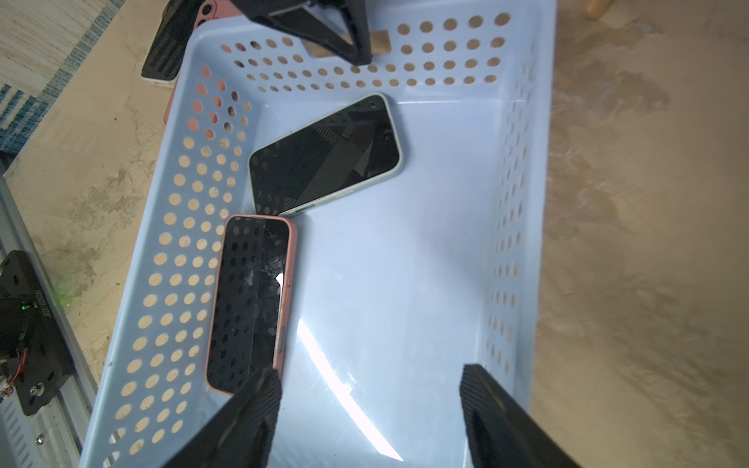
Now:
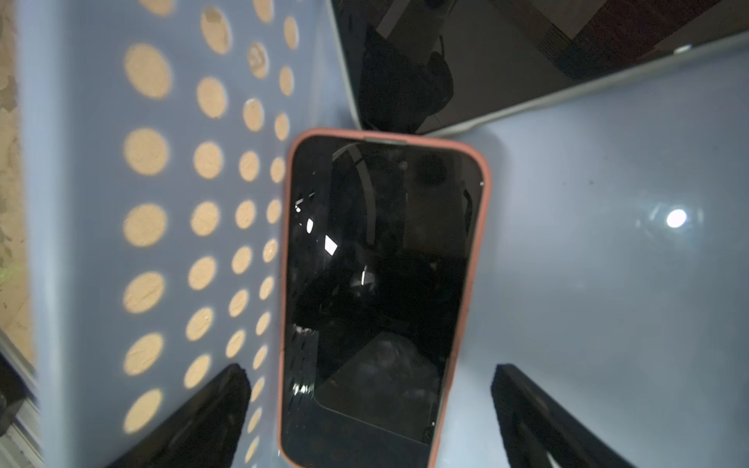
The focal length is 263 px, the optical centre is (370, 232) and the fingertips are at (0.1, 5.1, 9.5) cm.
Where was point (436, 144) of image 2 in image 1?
[274, 218]
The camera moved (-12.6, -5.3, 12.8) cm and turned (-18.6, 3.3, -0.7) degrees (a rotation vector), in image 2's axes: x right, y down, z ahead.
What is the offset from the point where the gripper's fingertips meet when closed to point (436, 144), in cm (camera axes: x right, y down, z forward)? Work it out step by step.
In image 1: (274, 218)
Lens distortion: small
With the camera's turn undone = (274, 218) rotated by (18.6, -3.3, 0.7) degrees = (249, 125)
Disparity in x = 249 - 436 = -187 px
Pixels from centre = 249 - 370 = -121 px
Depth = (focal length * move right - pixels from centre * move ahead) / disparity = (263 * (-12.6) - (-121) * 12.8) / (-187) = (-3313.8 - (-1548.8)) / (-187) = -1765 / (-187) = 9.4 cm
Right of the camera ~ 2.4 cm
Down from the camera ~ -2.9 cm
From the fingertips = (right, down, depth) - fingertips = (2.4, -2.9, 9.4) - (0.1, 5.1, 9.5) = (2.3, -8.0, -0.1) cm
Is that point where the fingertips would close? no
